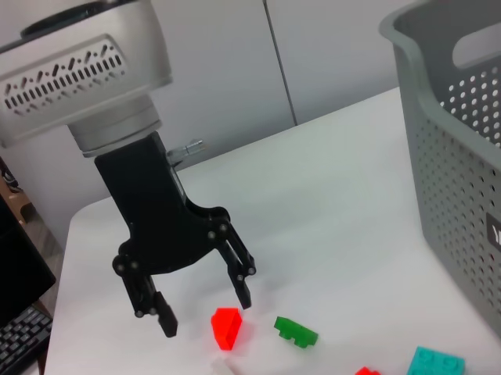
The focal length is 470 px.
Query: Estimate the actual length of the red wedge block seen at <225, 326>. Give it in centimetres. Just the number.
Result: 3.5
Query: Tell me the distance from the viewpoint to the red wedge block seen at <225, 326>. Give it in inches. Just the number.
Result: 15.3
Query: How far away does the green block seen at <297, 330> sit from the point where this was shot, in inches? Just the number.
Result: 14.7
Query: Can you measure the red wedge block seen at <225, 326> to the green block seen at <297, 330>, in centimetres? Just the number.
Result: 5.9
